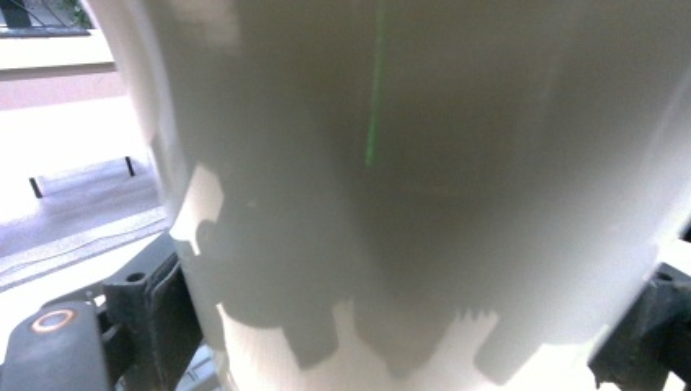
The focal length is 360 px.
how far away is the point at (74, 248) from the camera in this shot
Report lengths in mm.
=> 1438 mm
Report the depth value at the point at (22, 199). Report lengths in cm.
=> 172.7 cm
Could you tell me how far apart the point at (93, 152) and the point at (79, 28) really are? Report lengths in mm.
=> 569 mm
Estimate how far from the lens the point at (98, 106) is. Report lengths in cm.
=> 125.7 cm
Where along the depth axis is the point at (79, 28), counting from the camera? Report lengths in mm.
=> 1443 mm
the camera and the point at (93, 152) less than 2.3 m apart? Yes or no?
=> yes
